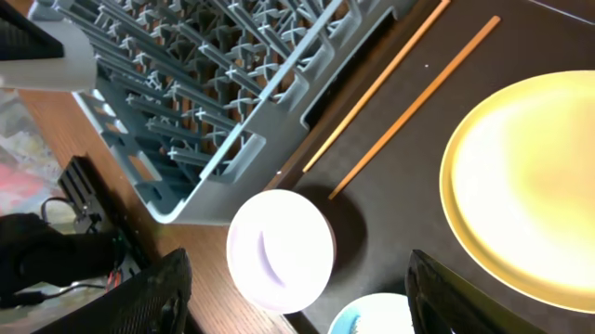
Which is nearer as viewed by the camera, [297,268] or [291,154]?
[297,268]

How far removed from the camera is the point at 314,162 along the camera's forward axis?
340 mm

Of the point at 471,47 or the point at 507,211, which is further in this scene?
the point at 471,47

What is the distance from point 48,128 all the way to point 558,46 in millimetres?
796

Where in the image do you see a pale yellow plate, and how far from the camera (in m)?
(530, 186), 0.253 m

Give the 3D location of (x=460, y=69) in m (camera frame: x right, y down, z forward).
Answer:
(0.162, -0.094, 0.292)

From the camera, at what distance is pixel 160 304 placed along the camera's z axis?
7.5 centimetres

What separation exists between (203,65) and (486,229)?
38.8 centimetres

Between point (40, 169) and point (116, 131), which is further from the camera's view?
point (40, 169)

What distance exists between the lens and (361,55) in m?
0.319

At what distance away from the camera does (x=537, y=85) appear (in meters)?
0.252

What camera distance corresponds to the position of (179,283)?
8.6 cm

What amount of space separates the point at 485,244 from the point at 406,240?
66 millimetres

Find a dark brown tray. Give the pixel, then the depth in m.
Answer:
(400, 213), 0.296 m

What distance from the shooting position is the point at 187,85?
40.5 cm

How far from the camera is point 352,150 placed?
32.5cm

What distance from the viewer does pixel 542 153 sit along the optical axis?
0.831ft

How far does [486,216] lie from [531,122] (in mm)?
90

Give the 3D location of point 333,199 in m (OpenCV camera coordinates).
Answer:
(0.042, 0.036, 0.326)
